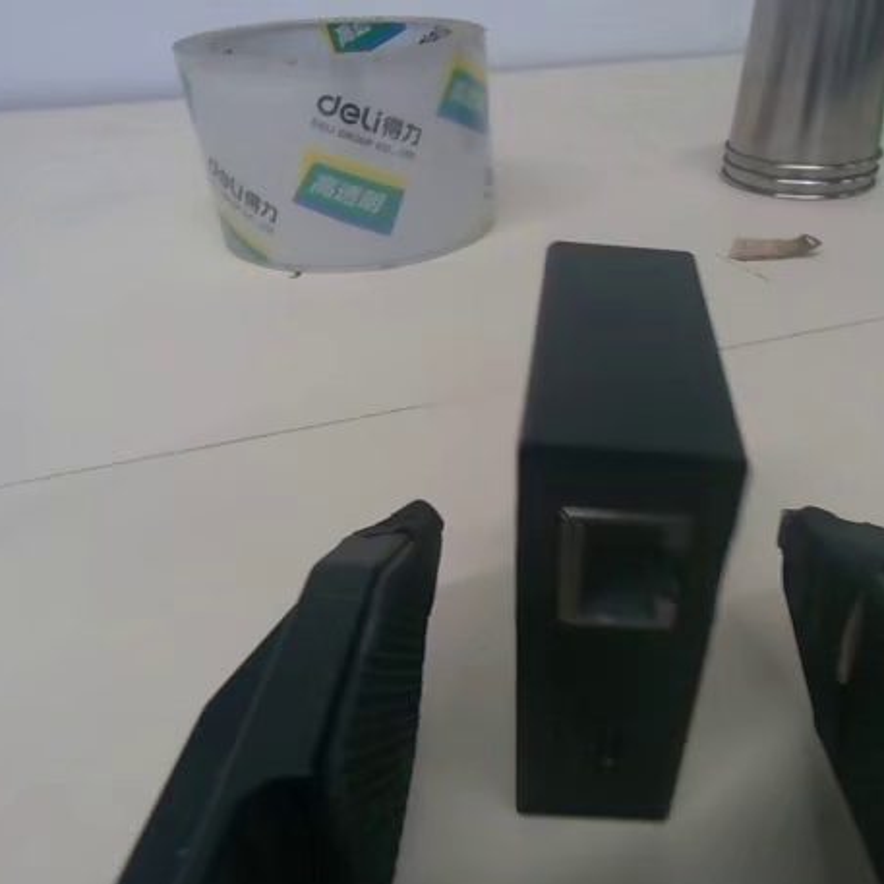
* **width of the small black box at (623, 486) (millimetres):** 20
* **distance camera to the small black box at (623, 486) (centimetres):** 6.9
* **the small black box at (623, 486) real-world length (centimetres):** 7.5
